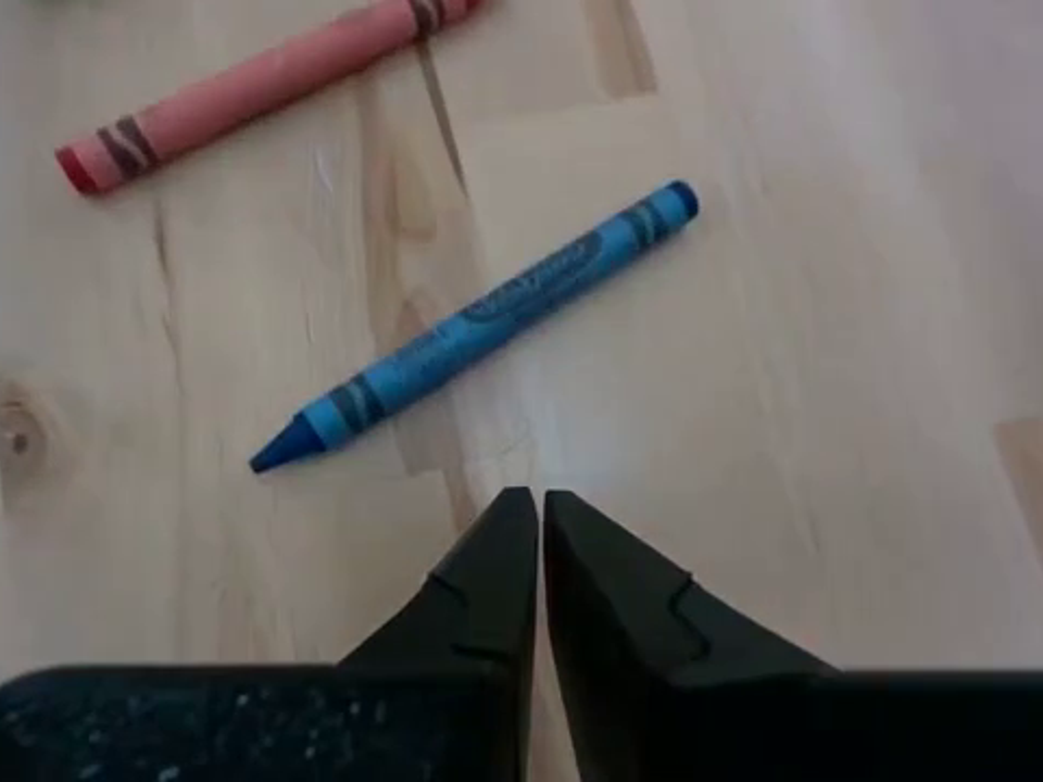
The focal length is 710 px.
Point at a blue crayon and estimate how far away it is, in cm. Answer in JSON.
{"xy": [411, 372], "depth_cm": 12.0}
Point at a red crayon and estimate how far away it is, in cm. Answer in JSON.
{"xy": [329, 53], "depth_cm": 13.0}
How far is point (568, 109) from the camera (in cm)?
13.8
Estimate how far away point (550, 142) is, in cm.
13.6
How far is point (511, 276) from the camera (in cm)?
13.0
